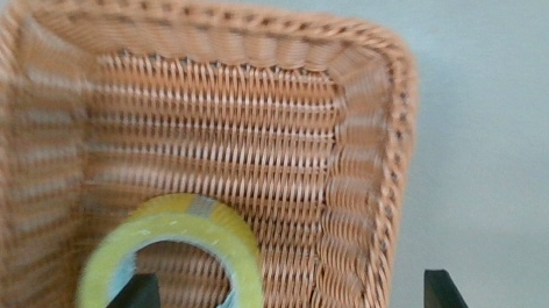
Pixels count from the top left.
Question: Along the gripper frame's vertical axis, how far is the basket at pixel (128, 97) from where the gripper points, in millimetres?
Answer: Up: 56 mm

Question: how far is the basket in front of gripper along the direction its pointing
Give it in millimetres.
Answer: 151 mm

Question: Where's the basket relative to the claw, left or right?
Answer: Left

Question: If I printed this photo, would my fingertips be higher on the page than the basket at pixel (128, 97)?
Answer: No

